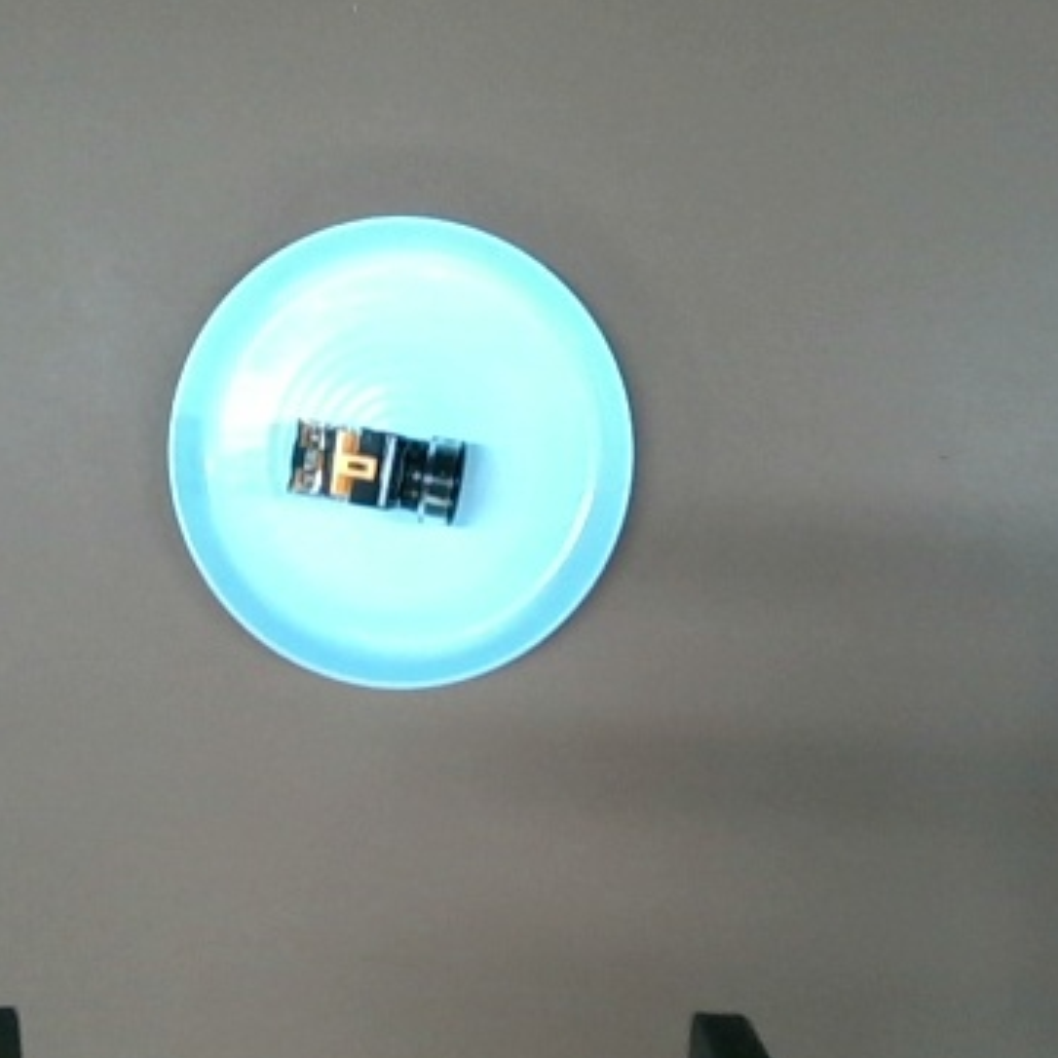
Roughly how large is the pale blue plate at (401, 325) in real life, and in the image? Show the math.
Physical size ≈ 18.6 cm
Edge pixels: (236, 287), (566, 617)
Size in the image = √((566 − 236)² + (617 − 287)²) = 467 px
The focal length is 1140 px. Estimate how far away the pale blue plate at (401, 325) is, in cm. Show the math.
Distance from the camera = focal length × physical size ÷ size in the image = 1140 × 18.6 ÷ 467 = 45.4 cm
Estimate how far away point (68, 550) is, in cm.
48.3
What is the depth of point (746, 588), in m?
0.47
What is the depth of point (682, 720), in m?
0.48
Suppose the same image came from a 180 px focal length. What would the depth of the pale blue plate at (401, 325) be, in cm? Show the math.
Distance from the camera = focal length × physical size ÷ size in the image = 180 × 18.6 ÷ 467 = 7.2 cm
